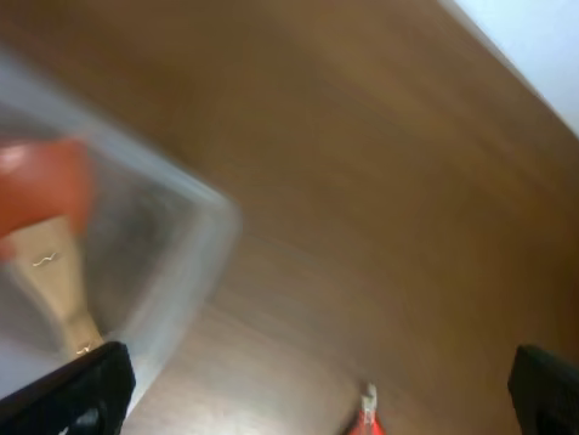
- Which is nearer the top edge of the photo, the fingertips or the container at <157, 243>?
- the container at <157, 243>
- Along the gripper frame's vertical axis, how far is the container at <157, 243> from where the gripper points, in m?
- 0.087 metres down
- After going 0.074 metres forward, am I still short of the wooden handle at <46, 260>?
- yep
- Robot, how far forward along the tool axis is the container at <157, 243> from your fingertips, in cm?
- 22.0 centimetres
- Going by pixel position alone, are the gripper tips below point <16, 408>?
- nope
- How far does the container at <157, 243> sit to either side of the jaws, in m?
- 0.137 metres left
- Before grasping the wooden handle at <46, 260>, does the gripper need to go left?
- yep
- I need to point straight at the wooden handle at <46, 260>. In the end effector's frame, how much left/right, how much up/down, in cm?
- 19.6 centimetres left, then 7.4 centimetres down
